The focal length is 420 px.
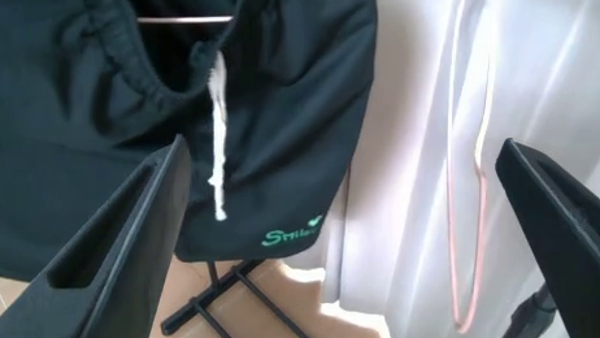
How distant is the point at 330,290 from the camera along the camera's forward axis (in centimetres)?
134.1

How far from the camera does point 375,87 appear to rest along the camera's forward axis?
2.689 feet

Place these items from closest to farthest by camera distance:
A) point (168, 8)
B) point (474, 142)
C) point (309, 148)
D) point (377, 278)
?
point (168, 8), point (309, 148), point (474, 142), point (377, 278)

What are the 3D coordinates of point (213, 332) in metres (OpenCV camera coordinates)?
(-0.273, 0.517, 1.326)

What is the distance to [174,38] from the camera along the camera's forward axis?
17.63 inches

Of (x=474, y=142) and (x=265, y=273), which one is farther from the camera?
(x=265, y=273)

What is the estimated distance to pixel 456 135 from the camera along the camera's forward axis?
2.395 ft

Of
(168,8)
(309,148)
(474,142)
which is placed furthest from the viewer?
(474,142)

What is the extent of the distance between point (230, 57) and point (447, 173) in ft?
1.657

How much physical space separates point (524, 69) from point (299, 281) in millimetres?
1065

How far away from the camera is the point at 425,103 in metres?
0.806

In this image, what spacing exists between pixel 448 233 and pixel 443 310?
306 millimetres

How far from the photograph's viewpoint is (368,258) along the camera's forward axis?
45.48 inches

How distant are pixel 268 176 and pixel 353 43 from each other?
202 mm

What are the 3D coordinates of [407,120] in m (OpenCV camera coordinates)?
(0.217, -0.098, 0.845)

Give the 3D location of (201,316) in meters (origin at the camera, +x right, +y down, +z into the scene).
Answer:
(-0.318, 0.480, 1.364)

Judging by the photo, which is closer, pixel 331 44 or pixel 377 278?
pixel 331 44

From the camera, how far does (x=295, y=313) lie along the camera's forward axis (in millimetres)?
1373

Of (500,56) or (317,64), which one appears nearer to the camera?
(317,64)

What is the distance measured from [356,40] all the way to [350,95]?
0.066 metres

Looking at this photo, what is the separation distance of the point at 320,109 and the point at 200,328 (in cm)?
107.4

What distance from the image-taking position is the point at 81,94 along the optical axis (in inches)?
15.68

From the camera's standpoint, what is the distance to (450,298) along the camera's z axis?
1044 millimetres
